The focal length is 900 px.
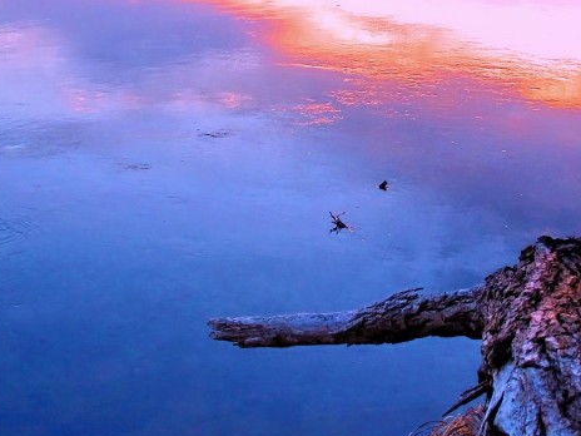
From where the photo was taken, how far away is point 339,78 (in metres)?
10.0

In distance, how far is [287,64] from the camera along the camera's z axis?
35.1 ft

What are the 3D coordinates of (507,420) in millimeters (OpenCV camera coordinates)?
(563, 521, 2369)

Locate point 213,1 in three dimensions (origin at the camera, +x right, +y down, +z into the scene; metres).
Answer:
(-1.34, -3.76, 15.36)

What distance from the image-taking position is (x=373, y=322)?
11.1ft

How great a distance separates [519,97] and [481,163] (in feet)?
7.97

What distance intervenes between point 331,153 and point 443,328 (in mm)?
4087

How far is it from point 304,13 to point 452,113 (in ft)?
21.0

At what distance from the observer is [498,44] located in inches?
474

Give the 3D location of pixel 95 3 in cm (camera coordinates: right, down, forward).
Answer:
(-331, -366, 1499)

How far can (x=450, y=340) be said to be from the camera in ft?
15.5

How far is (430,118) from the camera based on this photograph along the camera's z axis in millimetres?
8431

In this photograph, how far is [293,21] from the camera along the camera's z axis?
1355cm

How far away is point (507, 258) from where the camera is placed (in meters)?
5.36

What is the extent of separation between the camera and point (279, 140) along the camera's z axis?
7633 mm
